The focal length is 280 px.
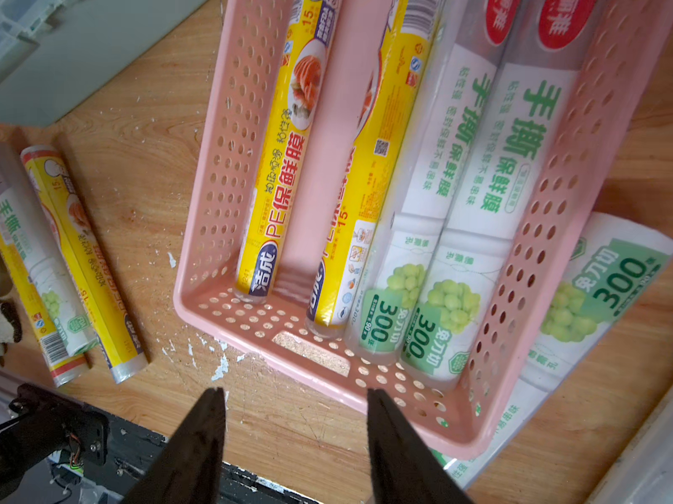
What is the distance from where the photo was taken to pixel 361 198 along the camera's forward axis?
235 millimetres

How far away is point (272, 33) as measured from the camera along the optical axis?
0.247 meters

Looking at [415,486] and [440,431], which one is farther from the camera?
[440,431]

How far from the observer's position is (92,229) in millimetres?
353

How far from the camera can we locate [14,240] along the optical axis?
1.059 feet

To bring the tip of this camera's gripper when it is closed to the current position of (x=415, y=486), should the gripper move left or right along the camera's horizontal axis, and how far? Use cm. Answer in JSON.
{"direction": "right", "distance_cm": 2.8}

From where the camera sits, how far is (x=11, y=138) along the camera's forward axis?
1.210 feet

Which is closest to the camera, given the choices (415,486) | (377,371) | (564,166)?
(415,486)

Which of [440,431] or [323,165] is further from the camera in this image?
[323,165]

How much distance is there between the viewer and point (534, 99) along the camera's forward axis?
7.79 inches

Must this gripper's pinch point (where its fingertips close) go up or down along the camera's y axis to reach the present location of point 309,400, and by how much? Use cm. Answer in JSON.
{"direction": "down", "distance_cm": 10.3}

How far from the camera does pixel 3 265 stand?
0.386 m

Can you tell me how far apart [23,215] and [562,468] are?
0.645 meters

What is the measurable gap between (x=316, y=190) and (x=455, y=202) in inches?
4.95

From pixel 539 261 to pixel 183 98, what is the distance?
0.363 metres

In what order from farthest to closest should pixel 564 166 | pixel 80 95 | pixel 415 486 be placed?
pixel 80 95 → pixel 564 166 → pixel 415 486

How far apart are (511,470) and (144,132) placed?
0.506 metres

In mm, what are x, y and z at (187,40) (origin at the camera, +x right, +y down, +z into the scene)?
(-167, -221, 294)

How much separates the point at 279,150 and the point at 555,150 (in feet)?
0.661

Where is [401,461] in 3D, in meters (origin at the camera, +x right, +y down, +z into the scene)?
(0.015, 0.046, 0.070)

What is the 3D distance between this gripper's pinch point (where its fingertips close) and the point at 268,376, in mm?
251

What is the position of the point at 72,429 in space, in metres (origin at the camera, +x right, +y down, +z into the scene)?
(-0.412, 0.259, 0.396)

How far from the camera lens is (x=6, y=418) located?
16.71 inches

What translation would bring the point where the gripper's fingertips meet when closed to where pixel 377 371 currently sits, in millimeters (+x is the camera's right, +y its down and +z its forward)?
(45, 44, 149)

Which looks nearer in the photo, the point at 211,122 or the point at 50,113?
the point at 211,122

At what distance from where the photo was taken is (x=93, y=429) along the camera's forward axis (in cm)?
38.7

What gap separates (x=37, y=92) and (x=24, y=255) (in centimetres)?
19.1
